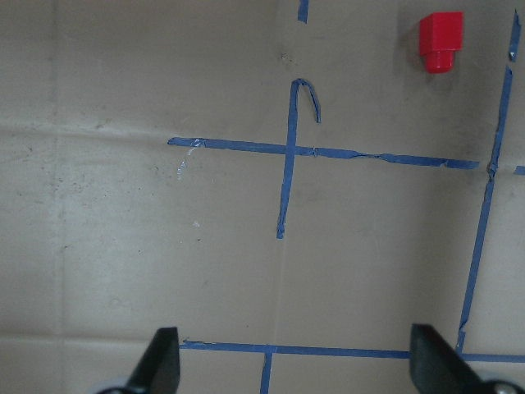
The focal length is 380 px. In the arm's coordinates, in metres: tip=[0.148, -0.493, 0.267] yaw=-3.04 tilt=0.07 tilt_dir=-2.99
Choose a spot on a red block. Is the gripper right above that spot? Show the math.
Red block: at (441, 28)
Going straight down, the gripper lands at: (259, 222)
Gap right in the image ≈ 0.186 m
Gap up in the image ≈ 0.197 m
Image right, in the arm's axes = (cos(yaw), sin(yaw)) = (cos(-3.04), sin(-3.04)) = (-0.995, -0.101)
Image up, in the arm's axes = (-sin(yaw), cos(yaw)) = (0.101, -0.995)
Move = gap right * image right + gap up * image up = 0.186 * (-0.995, -0.101) + 0.197 * (0.101, -0.995) = (-0.165, -0.215) m
Target = tip + move = (0.148, -0.493) + (-0.165, -0.215) = (-0.017, -0.708) m
Length of the move = sqrt((-0.165)^2 + (-0.215)^2) = 0.271 m
Lined up (within 0.02 m)? 0.271 >= 0.02, so no
